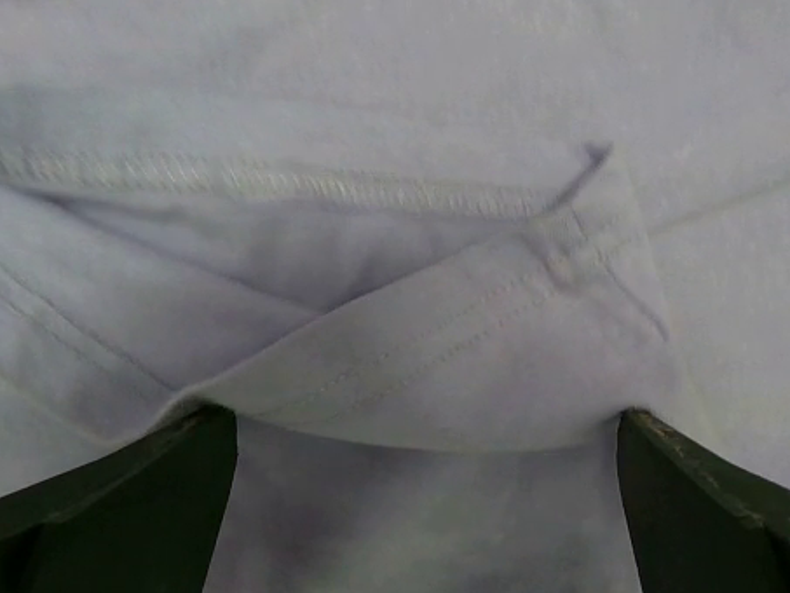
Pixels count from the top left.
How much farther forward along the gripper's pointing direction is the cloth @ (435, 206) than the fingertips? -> The cloth @ (435, 206) is 43 mm ahead.
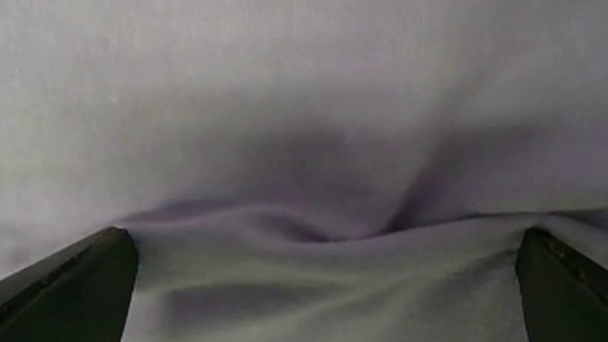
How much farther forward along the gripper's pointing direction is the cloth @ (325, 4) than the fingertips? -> The cloth @ (325, 4) is 29 mm ahead.
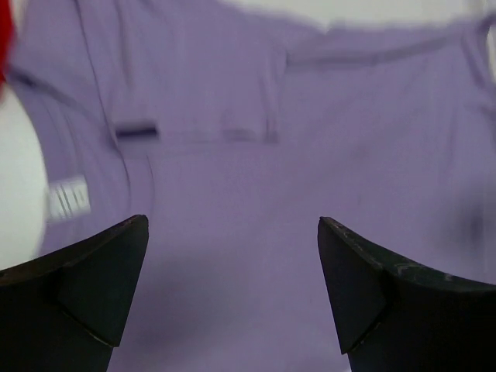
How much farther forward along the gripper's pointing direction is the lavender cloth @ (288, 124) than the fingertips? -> The lavender cloth @ (288, 124) is 187 mm ahead.
